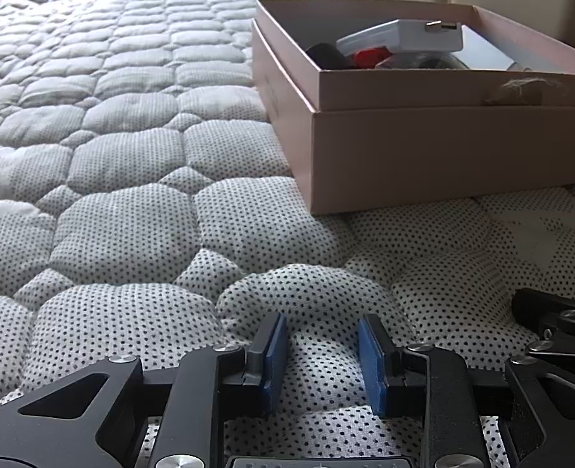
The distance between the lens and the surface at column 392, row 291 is one hundred eighty-six millimetres.
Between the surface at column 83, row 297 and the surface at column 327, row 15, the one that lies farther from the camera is the surface at column 327, row 15.
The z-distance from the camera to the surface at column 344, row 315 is one hundred sixty-nine millimetres.
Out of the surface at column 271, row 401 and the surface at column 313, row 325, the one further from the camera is the surface at column 313, row 325.
